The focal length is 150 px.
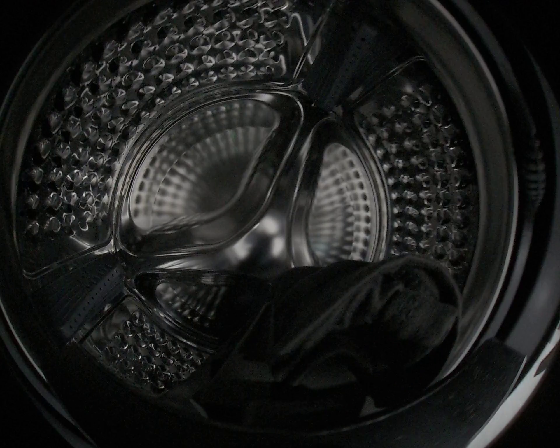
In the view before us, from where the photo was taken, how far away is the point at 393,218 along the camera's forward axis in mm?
247

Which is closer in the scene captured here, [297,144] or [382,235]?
[297,144]

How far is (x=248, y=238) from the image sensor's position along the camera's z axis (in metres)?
0.20

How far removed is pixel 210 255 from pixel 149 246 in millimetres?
110

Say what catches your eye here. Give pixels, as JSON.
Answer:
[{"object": "drum", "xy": [204, 157]}, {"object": "garment", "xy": [361, 314]}]

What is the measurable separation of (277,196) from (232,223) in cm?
7.0

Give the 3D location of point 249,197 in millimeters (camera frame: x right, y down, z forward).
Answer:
(-40, -35, 199)

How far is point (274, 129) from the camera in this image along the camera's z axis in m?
0.21

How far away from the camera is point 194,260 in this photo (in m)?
0.20

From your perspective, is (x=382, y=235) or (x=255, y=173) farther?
(x=382, y=235)

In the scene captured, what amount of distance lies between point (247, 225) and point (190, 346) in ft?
0.92

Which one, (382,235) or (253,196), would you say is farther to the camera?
(382,235)

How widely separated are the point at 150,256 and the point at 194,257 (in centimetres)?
8.6

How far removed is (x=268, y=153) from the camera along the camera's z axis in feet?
0.67

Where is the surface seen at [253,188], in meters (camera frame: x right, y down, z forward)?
(-0.035, -0.047, 0.200)

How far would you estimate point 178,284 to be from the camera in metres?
0.22

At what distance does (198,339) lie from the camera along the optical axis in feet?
0.77

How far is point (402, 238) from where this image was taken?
23.0 cm
